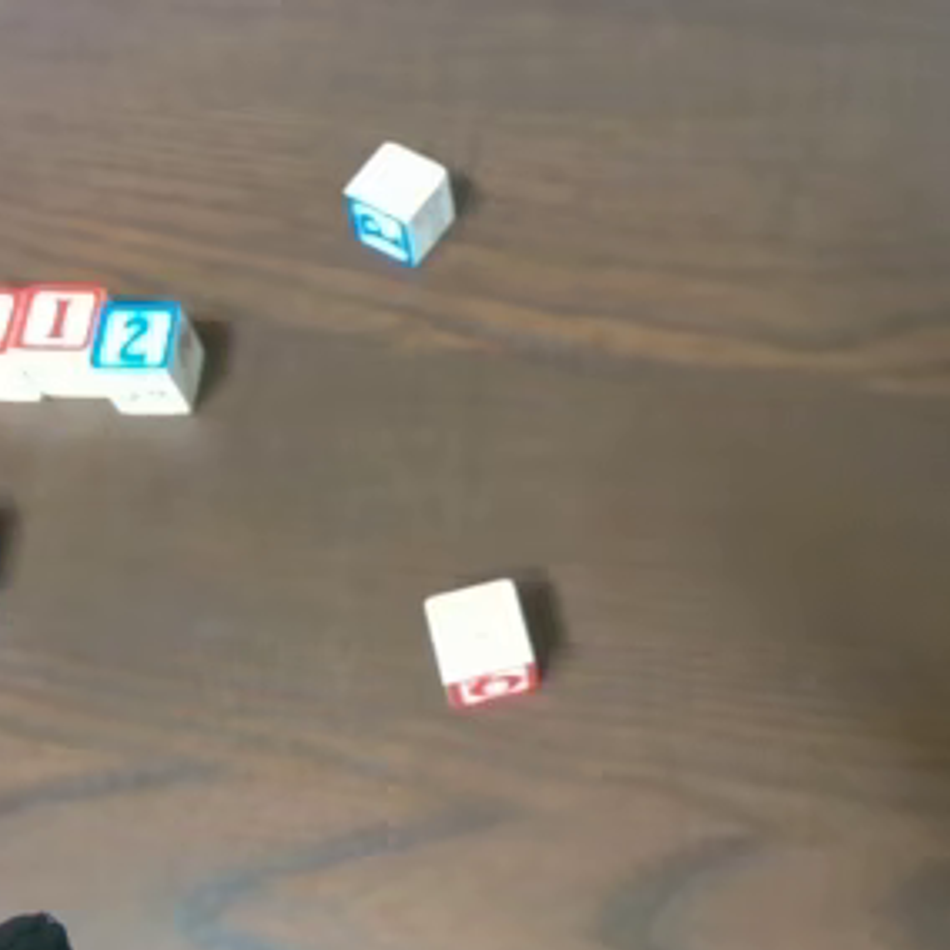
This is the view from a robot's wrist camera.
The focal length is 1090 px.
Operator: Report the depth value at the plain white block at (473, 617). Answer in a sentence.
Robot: The camera is separated from the plain white block at (473, 617) by 36 centimeters.
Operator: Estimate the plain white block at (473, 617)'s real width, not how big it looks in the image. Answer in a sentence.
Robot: From the image, the width of the plain white block at (473, 617) is estimated at 3 centimeters.
